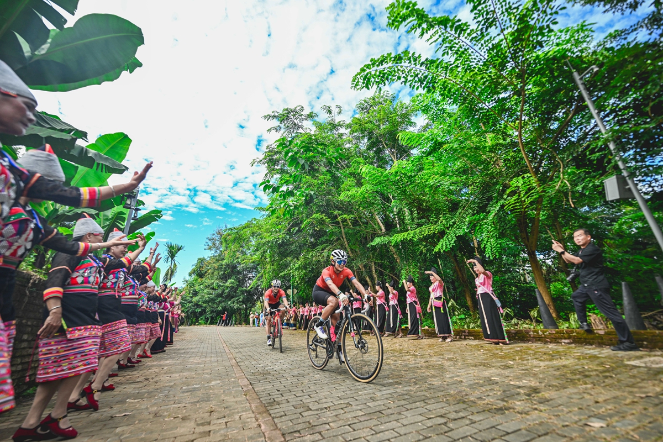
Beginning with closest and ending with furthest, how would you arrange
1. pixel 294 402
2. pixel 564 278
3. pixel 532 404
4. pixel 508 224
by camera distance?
pixel 532 404, pixel 294 402, pixel 508 224, pixel 564 278

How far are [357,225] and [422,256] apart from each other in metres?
4.08

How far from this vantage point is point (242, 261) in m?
20.2

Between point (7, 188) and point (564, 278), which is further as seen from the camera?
point (564, 278)

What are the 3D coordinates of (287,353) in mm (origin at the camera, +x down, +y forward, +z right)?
(3833, 8250, -1272)

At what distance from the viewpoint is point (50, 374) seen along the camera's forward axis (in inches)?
103

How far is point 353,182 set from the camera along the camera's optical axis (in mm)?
12562

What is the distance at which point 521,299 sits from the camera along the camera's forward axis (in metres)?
11.8

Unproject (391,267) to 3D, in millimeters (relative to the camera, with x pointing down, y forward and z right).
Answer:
(2547, 15539, 3271)

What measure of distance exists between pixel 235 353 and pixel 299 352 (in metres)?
2.20

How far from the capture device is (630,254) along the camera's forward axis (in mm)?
6824

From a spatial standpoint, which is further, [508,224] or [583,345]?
[508,224]

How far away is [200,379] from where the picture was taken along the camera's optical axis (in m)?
5.18

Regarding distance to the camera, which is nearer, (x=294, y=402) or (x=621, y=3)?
(x=294, y=402)

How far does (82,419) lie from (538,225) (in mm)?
9395

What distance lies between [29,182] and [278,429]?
9.43ft

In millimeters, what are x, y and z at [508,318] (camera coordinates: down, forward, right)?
(3438, 10039, 6242)

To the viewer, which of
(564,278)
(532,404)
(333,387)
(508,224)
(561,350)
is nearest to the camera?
(532,404)

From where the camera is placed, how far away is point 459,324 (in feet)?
33.0

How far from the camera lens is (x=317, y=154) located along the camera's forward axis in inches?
467

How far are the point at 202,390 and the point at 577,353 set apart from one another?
637 cm

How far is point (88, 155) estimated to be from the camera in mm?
7336

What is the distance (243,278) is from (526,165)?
39177mm
